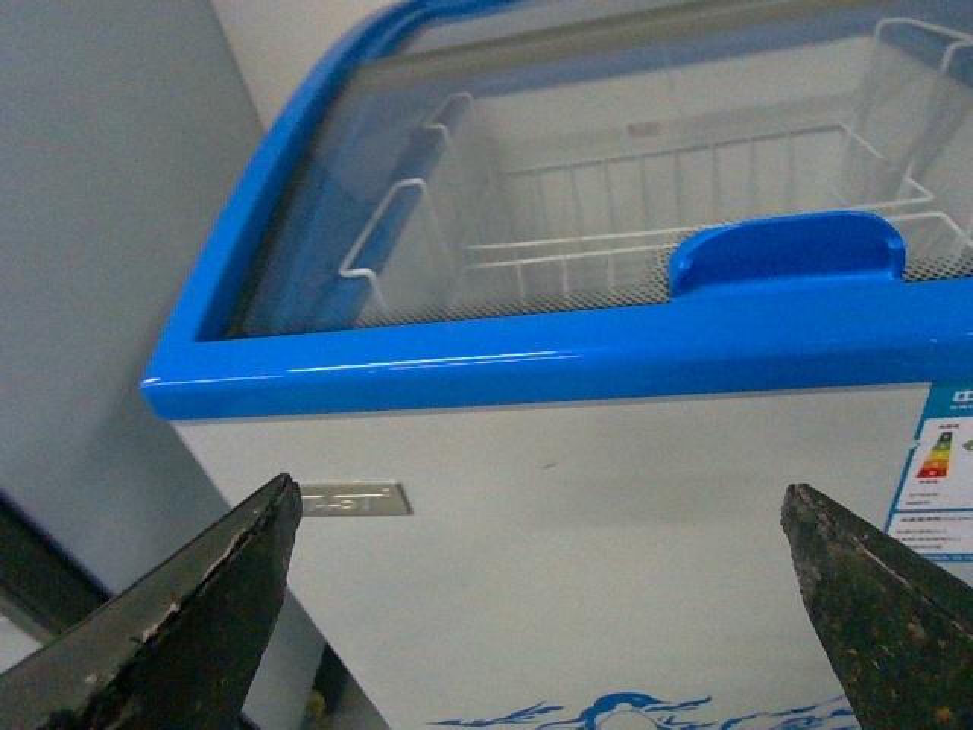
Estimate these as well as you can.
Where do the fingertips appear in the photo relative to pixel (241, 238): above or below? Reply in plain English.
The fingertips appear below pixel (241, 238) in the photo.
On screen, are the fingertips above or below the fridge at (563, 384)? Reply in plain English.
In the picture, the fingertips are below the fridge at (563, 384).
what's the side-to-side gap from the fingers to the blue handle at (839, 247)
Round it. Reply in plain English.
Taken left-right from the claw, the blue handle at (839, 247) is located 11 centimeters to the right.
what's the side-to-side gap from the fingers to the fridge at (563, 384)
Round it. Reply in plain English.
Taken left-right from the claw, the fridge at (563, 384) is located 2 centimeters to the right.
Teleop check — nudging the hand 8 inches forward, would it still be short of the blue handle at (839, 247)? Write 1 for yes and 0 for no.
0
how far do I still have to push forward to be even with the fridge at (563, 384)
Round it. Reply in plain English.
The fridge at (563, 384) lies ahead of the gripper tips, along the gripper axis, by 11 centimeters.
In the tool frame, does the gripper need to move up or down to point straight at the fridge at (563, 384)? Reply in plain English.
In gripper coordinates, pointing straight at the fridge at (563, 384) requires the gripper to move down.
